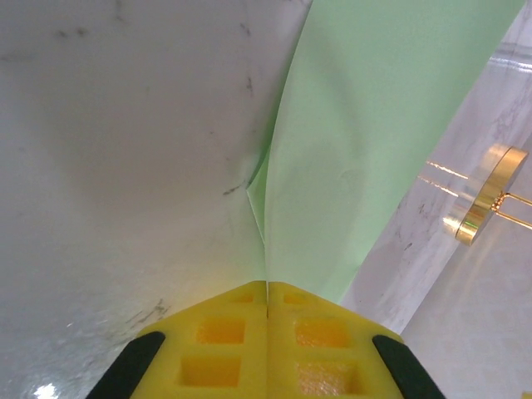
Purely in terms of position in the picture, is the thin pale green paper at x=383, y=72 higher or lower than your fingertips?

Higher

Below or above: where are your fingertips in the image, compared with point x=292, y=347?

Above

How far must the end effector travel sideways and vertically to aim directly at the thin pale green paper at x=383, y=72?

Right by 34 mm / up by 58 mm

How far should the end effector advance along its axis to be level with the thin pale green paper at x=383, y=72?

36 mm

